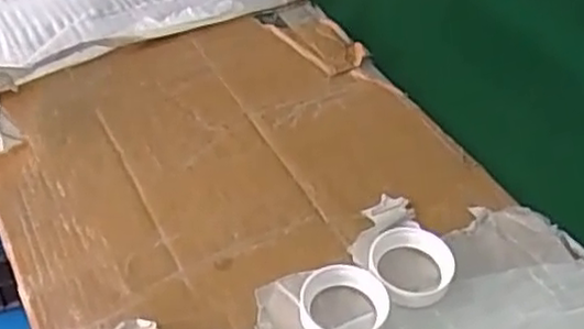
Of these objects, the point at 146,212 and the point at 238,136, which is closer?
the point at 146,212

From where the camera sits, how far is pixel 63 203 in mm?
516

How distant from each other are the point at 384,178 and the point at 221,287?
147 mm

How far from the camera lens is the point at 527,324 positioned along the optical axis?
1.533 ft

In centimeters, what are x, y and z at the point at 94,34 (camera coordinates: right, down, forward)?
(-16.5, -10.8, 61.7)

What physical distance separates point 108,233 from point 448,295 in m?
0.22

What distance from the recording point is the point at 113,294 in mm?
471

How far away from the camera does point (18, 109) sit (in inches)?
22.38

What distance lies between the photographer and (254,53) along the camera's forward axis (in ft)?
2.11

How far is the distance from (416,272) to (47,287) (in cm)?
23.3

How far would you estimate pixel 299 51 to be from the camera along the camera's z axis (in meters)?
0.65

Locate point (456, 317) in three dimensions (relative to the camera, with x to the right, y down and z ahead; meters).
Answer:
(0.100, 0.093, 0.472)

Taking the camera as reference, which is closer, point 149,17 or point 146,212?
point 146,212

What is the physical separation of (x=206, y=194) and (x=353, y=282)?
4.93 inches

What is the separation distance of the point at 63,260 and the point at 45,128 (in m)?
0.12

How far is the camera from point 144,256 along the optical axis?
49.4 cm

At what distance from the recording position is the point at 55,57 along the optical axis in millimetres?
594

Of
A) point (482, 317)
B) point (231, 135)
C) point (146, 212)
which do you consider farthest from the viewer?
point (231, 135)

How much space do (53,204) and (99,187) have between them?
3.5cm

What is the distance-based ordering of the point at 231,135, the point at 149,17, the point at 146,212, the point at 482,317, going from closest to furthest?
the point at 482,317 < the point at 146,212 < the point at 231,135 < the point at 149,17

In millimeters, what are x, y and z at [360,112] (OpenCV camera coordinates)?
(54, -42, 602)

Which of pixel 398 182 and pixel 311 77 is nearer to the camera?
pixel 398 182

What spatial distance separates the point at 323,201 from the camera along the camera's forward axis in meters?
0.54
